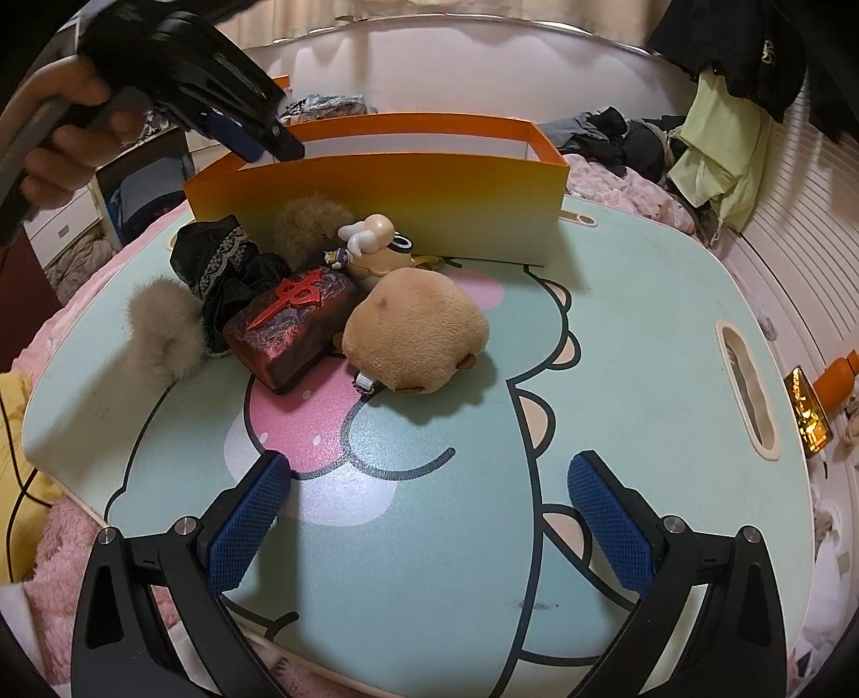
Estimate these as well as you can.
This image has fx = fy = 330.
[request] teleop here, will the tan plush near (419,328) fit between the pads at 2 centimetres open?
[reply] No.
[request] distance from the tan plush near (419,328) to the white fur pom near (165,347)? [centimeters]
[reply] 11.6 centimetres.
